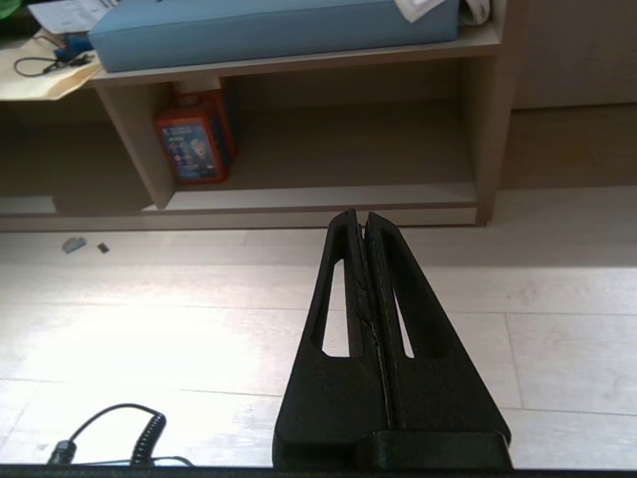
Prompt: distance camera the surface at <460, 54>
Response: approximately 75.6 cm

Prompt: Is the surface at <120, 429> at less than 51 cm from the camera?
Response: no

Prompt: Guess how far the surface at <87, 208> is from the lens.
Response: approximately 118.8 cm

